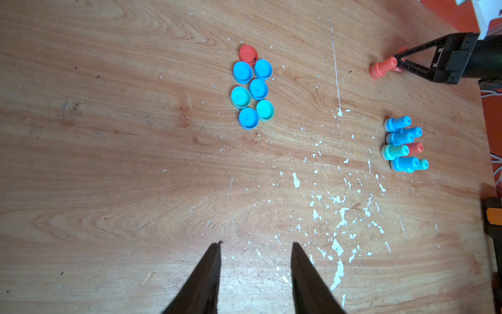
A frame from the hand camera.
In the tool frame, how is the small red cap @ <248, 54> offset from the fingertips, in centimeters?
You'd move 0.7 centimeters to the left, 9.1 centimeters up and 21.4 centimeters forward.

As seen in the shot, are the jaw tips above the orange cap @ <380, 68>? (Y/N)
N.

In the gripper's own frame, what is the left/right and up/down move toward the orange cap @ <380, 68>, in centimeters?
The alignment correction needed for the orange cap @ <380, 68> in the end effector's frame is 23.4 centimeters to the right and 7.1 centimeters up.

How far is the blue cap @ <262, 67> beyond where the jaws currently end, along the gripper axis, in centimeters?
It's 21.2 centimeters.

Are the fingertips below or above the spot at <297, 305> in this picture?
The fingertips appear above the spot at <297, 305> in the picture.

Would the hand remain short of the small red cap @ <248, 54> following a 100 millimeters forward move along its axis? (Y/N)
Y

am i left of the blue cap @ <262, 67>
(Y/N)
Y

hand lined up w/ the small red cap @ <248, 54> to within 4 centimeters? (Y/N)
N

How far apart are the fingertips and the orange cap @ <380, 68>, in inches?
15.0 inches in a straight line.

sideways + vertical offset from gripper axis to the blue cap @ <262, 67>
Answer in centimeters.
In the gripper's own frame, pointing the fingers straight at the blue cap @ <262, 67> calls for a shift of 1.2 centimeters to the right and 7.6 centimeters up.

